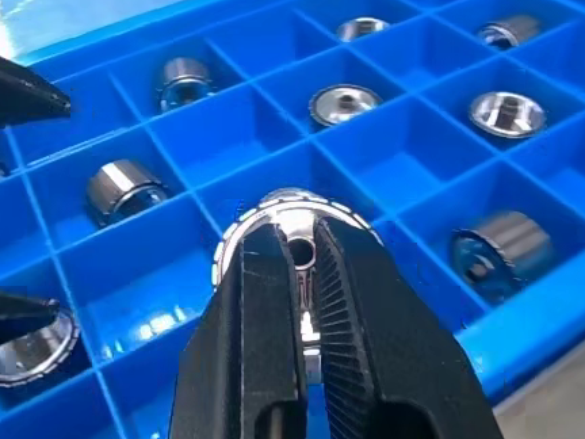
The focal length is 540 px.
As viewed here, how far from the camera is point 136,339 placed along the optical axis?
0.651 feet

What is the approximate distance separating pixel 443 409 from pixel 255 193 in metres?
0.155

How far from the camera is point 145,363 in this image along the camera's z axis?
16.4 cm

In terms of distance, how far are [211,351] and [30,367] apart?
13.2 centimetres

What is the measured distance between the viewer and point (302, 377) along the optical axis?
2.59 inches

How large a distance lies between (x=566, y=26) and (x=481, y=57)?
0.142 ft

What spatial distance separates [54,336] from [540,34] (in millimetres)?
259

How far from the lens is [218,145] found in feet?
0.824

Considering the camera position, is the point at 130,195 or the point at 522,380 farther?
the point at 130,195

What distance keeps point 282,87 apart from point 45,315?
6.36 inches

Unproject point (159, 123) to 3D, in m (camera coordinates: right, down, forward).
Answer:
(-0.058, -0.042, 0.227)

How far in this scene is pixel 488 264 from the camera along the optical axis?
7.50 inches

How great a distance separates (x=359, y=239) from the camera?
0.283 ft

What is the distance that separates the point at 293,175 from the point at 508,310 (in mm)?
100

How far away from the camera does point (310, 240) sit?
0.121 meters

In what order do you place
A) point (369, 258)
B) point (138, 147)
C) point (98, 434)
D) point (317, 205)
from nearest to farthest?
point (369, 258)
point (317, 205)
point (98, 434)
point (138, 147)

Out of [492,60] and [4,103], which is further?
[492,60]

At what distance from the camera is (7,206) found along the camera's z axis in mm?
209

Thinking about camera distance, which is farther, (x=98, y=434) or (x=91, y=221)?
(x=91, y=221)

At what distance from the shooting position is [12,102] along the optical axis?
0.145m

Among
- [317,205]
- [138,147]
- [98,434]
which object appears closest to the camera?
[317,205]

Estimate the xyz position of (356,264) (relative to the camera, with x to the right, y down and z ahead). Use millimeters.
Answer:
(9, 6, 79)

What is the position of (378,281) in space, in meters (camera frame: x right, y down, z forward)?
(0.012, 0.009, 0.077)
